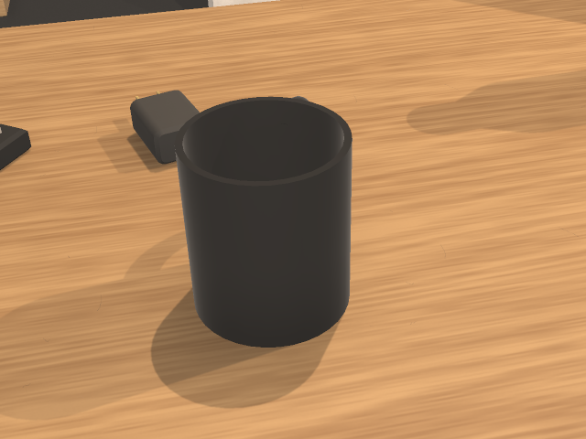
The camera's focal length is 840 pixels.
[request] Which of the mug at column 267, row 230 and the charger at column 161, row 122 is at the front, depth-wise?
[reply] Closer: the mug
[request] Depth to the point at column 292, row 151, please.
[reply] 13.9 inches from the camera.
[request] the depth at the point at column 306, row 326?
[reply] Looks like 13.0 inches.
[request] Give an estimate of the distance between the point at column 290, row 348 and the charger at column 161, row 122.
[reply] I'd say 6.6 inches.
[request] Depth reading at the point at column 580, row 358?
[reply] The camera is 12.8 inches from the point at column 580, row 358.
